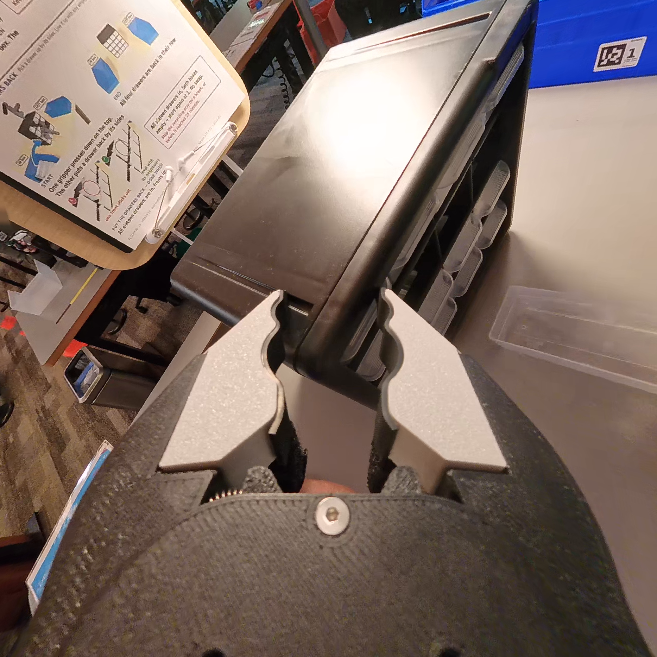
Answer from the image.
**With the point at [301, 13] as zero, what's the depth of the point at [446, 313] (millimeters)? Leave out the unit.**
-246

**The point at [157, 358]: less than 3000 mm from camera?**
yep

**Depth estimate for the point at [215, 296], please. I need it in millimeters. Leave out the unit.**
183

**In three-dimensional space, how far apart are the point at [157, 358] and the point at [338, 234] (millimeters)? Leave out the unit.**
2101

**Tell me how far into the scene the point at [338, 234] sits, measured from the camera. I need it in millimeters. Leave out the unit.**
153

